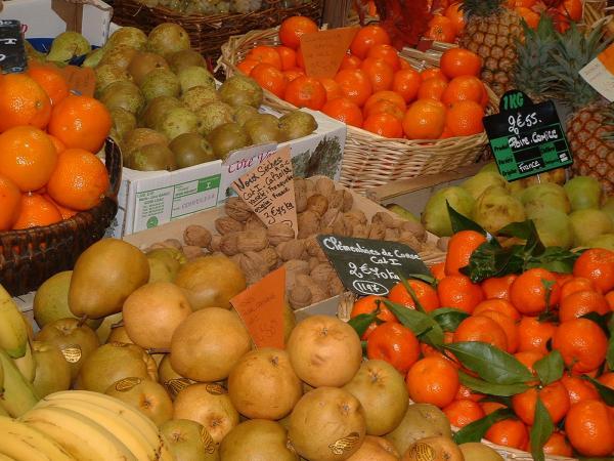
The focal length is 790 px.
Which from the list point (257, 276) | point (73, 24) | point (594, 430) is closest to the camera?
point (594, 430)

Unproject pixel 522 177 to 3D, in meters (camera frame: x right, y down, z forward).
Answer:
(0.79, -0.19, 2.92)

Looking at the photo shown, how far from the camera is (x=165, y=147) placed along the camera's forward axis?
2445 mm

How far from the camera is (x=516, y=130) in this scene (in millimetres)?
2854

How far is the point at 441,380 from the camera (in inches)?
70.2

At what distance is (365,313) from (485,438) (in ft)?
1.39

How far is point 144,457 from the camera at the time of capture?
1.04 metres

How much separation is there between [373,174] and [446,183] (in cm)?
32

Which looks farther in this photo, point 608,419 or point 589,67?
point 589,67

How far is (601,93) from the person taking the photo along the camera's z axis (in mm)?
3047

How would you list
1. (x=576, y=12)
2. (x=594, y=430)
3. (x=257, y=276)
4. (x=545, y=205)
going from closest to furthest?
(x=594, y=430)
(x=257, y=276)
(x=545, y=205)
(x=576, y=12)

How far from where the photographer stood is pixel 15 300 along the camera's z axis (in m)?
2.03

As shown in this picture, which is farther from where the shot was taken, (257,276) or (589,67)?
(589,67)

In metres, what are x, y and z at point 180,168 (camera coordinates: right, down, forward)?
(-0.40, -0.19, 2.48)

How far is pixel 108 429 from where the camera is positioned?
3.45 ft

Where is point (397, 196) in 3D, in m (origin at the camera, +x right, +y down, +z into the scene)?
(0.34, -0.13, 2.96)

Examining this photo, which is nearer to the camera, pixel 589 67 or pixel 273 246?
pixel 273 246

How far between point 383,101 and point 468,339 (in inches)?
57.2

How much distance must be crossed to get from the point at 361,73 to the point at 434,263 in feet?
3.78

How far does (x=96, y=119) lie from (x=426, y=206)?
1.25 metres

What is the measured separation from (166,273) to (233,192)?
575mm

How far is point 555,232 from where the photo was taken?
253 cm

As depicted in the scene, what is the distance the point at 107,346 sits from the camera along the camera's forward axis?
174 centimetres
